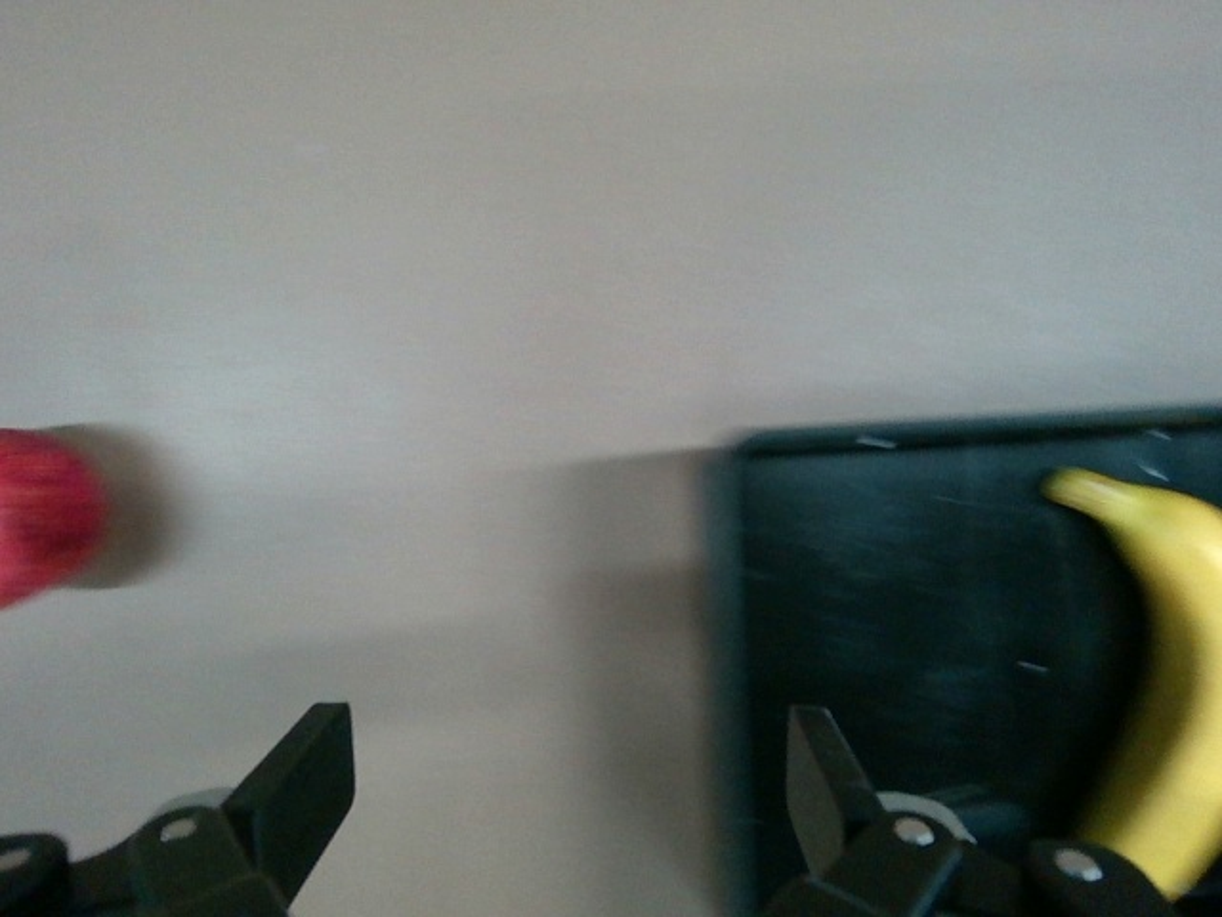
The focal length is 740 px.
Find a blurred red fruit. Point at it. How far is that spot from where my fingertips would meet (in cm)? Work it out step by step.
Where the fingertips would meet: pixel (570, 746), depth ≈ 16.4 cm
Blurred red fruit: pixel (39, 516), depth ≈ 26.0 cm
Ahead = object depth - fingertip depth = 26.0 - 16.4 = 9.6 cm
Right of the fingertips ≈ -19.5 cm
Down from the fingertips ≈ -4.4 cm
Straight-line distance = √(ahead² + right² + down²) = √(9.6² + (-19.5)² + (-4.4)²) = 22.2 cm
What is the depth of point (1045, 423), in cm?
32.3
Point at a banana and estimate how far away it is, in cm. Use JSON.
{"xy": [1169, 669], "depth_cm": 32.0}
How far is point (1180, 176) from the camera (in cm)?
31.9
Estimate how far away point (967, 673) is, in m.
0.328
